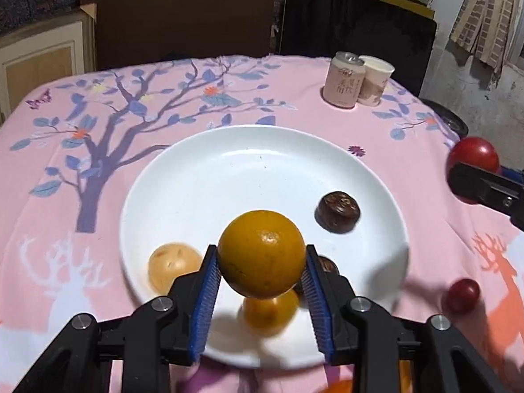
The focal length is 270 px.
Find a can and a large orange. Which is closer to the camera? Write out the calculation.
Can: pixel (346, 71), depth ~ 41.5 cm
Large orange: pixel (260, 249), depth ~ 9.9 cm
Comparison: 9.9 < 41.5
Answer: large orange
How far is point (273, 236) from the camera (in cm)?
10.2
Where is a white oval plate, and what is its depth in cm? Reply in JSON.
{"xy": [218, 175], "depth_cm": 29.1}
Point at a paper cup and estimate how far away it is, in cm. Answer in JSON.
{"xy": [378, 71], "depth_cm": 43.2}
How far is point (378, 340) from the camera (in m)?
0.061
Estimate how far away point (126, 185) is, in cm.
27.3
